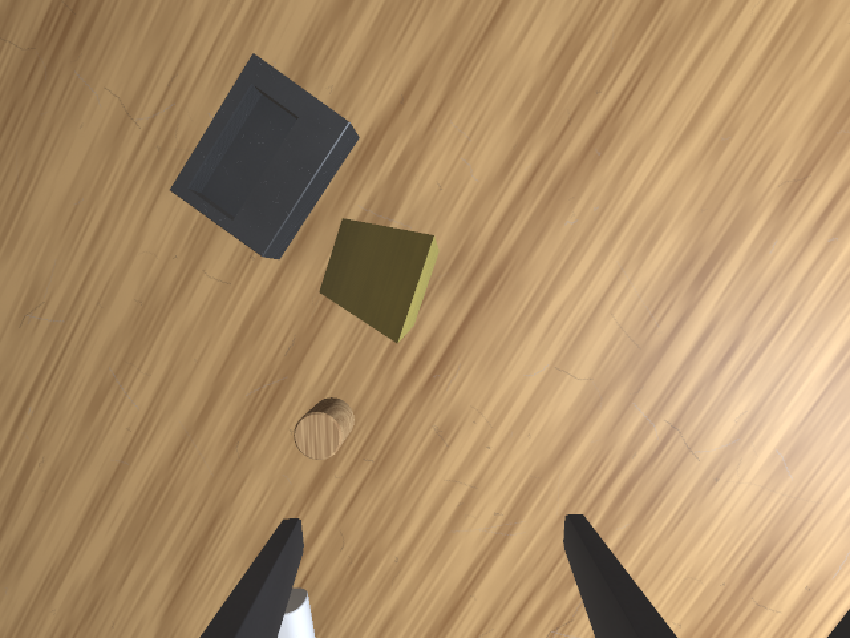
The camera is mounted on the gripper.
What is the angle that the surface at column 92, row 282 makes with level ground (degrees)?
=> 0
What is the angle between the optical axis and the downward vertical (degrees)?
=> 6
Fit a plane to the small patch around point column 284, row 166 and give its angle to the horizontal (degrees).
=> 0
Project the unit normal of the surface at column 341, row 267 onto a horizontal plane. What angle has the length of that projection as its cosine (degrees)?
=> 38
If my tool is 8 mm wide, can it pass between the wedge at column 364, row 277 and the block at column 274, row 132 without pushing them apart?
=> Yes
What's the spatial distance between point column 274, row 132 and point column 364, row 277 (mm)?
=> 94
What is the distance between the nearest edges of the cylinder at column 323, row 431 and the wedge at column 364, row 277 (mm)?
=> 52
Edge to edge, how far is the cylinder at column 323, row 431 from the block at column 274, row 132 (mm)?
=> 81
